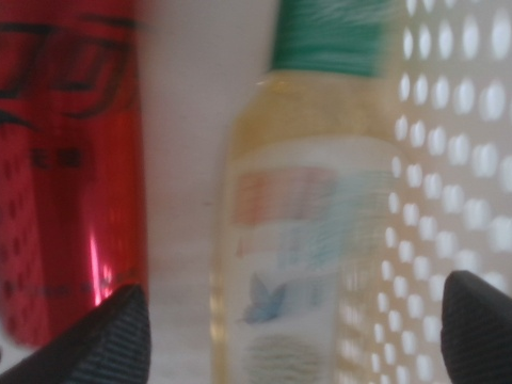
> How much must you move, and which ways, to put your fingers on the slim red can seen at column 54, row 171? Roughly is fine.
4 in left, 1 in up and 3 in forward.
